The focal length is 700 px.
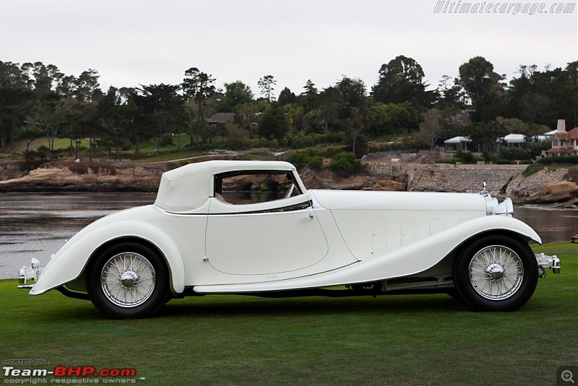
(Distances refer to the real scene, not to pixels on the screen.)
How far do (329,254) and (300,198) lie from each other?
71cm

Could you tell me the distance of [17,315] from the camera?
315 inches

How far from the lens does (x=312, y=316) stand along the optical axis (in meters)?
7.64

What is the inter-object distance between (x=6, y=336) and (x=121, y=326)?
1110mm

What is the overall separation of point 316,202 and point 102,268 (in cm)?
248

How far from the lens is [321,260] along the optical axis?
7910 millimetres

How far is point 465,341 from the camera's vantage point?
239 inches

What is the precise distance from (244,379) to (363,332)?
1949mm

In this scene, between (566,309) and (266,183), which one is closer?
(566,309)

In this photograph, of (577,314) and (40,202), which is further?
(40,202)

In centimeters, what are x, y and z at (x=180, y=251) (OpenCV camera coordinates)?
(-121, 65, 780)

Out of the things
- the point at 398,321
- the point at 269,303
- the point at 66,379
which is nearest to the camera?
the point at 66,379

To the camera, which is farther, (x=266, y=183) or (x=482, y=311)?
(x=266, y=183)

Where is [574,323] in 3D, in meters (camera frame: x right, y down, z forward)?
(2.76, 1.26, 6.80)

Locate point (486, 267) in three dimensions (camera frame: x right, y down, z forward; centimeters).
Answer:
(220, 82, 780)

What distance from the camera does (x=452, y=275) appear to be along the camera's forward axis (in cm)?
789

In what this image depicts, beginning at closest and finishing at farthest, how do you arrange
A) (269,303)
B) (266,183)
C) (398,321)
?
(398,321) < (269,303) < (266,183)

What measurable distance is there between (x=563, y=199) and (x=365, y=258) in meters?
68.9

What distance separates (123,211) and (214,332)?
88.7 inches

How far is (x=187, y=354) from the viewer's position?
5.77 m

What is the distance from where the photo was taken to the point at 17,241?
116 feet

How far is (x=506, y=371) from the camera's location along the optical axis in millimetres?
5062

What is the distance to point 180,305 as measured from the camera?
344 inches
